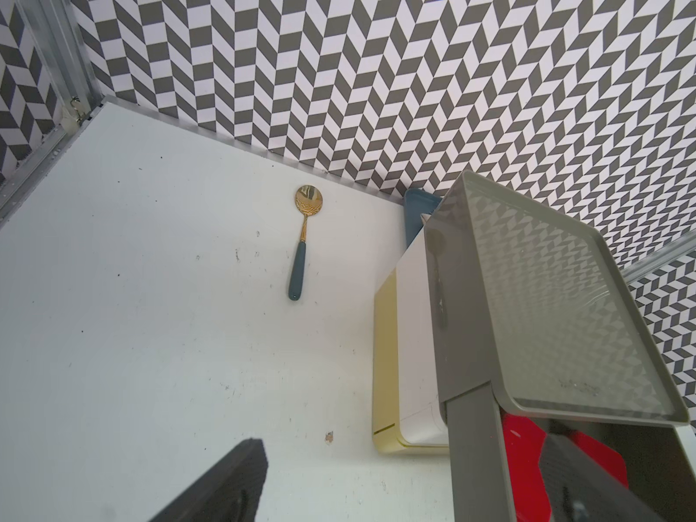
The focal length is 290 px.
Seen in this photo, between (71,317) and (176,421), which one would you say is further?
(71,317)

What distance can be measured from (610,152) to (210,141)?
0.691 metres

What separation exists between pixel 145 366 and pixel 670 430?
1.590 ft

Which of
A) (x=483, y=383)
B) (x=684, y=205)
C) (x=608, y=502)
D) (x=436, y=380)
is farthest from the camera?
(x=684, y=205)

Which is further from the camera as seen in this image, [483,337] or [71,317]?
[71,317]

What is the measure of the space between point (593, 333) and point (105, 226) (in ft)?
1.686

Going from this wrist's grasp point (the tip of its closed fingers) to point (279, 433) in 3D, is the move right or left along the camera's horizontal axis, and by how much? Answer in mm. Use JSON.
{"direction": "left", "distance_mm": 83}

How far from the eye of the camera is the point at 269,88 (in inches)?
17.84

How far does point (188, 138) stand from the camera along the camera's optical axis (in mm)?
494

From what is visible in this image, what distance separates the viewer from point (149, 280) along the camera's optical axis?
1.174 ft

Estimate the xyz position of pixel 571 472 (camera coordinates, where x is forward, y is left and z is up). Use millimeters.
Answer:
(62, -55, -49)

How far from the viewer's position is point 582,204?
22.44 inches

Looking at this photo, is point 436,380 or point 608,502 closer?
point 608,502

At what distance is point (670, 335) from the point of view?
62.5cm

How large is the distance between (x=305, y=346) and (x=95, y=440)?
19.2 cm

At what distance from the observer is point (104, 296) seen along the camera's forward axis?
0.337 m

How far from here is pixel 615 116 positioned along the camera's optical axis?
1.427 feet

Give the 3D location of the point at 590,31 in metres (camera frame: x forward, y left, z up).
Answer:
(0.362, -0.323, 0.287)

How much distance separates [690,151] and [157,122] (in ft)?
2.973

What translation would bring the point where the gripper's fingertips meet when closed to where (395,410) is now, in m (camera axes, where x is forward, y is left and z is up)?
(0.204, -0.037, -0.092)

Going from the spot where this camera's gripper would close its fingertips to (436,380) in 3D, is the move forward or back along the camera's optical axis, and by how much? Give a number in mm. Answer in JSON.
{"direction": "forward", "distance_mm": 145}

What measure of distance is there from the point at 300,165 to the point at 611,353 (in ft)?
1.653

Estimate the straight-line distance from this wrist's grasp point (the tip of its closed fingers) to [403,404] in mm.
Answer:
211

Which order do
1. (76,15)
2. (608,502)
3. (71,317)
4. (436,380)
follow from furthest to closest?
(76,15), (71,317), (436,380), (608,502)

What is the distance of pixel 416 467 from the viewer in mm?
324

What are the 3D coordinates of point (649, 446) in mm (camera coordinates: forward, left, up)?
(214, -268, -154)

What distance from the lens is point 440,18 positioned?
0.371 meters
